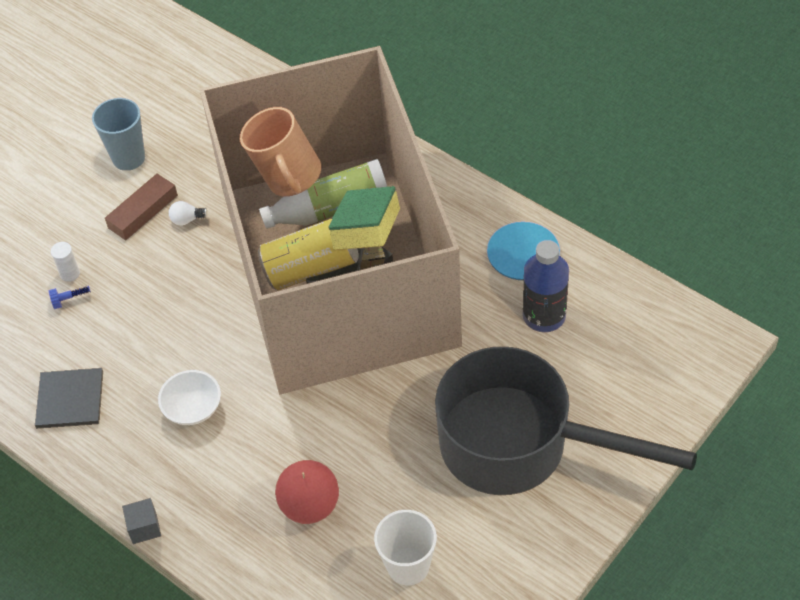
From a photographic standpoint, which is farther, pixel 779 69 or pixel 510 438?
pixel 779 69

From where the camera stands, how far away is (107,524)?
189.5 cm

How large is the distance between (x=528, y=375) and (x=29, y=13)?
1114mm

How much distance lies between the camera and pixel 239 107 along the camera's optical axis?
2080mm

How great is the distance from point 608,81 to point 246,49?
1178 mm

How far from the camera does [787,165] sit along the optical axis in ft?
10.329

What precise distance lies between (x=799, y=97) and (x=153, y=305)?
1.760 m

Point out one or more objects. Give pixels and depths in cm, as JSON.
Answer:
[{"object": "cylinder", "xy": [65, 261], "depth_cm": 209.2}, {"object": "bolt", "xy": [65, 295], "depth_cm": 209.1}]

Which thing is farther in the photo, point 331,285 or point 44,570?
point 44,570

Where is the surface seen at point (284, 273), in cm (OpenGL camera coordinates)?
(-15.3, 3.5, -195.1)

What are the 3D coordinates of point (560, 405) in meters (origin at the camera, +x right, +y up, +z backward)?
(0.209, -0.137, -1.912)

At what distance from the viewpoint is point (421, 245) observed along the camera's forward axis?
212.4 cm

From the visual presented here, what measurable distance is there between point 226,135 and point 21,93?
17.38 inches

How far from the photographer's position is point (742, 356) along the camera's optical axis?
199.6cm

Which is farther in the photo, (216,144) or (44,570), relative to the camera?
(44,570)

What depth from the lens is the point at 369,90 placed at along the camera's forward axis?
2.125m

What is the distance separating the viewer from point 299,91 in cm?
208.8

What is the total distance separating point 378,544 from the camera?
1779mm
